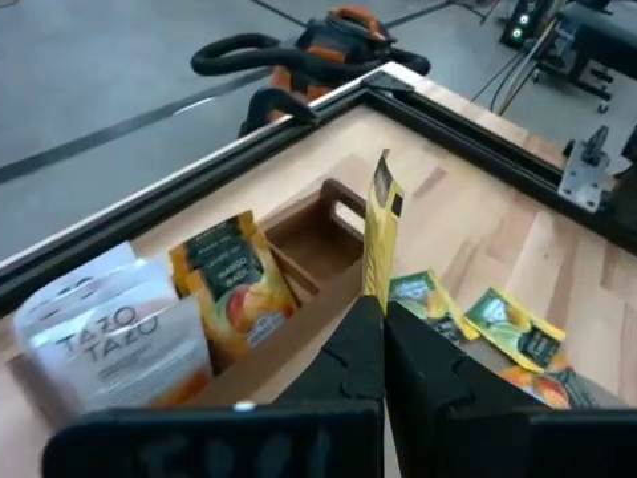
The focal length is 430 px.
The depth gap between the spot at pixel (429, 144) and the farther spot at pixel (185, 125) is 1400 mm.
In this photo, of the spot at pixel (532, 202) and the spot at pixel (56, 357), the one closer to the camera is the spot at pixel (56, 357).
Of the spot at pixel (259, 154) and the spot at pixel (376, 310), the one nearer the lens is the spot at pixel (376, 310).
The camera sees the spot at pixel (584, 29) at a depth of 702 mm.
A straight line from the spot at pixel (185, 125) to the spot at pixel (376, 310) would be 2019 mm long.
